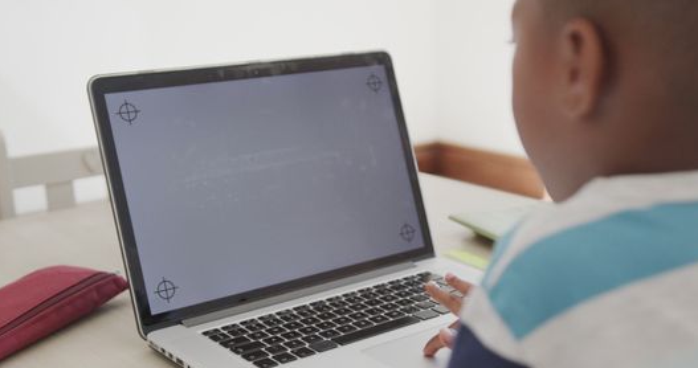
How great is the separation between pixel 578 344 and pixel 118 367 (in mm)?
515

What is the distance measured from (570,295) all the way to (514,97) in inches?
6.6

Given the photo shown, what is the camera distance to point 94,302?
0.98 meters

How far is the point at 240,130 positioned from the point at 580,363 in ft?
1.97

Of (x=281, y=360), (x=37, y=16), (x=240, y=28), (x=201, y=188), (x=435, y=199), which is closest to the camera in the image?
(x=281, y=360)

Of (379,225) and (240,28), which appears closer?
(379,225)

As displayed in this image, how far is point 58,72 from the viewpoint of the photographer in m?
2.33

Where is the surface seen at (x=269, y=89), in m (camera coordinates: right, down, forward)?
(-0.09, -0.11, 1.03)

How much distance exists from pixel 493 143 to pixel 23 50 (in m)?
1.56

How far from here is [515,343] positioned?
1.61ft

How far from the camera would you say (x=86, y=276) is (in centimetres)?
100

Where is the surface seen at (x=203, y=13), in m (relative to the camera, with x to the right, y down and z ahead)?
(-0.42, -0.49, 2.59)

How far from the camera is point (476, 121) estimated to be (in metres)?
3.11

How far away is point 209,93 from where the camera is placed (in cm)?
99

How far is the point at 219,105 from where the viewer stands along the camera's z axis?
989 mm

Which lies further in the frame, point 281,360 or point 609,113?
point 281,360

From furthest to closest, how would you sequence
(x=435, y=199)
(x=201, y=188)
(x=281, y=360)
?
1. (x=435, y=199)
2. (x=201, y=188)
3. (x=281, y=360)

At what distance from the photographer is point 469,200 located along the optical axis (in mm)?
1423

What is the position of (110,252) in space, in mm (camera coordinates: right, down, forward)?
(-321, 92, 1203)

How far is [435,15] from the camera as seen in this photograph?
10.4 feet

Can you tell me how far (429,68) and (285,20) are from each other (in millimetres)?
662

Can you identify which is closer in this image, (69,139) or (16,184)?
(16,184)

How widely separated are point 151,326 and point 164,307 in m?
0.02
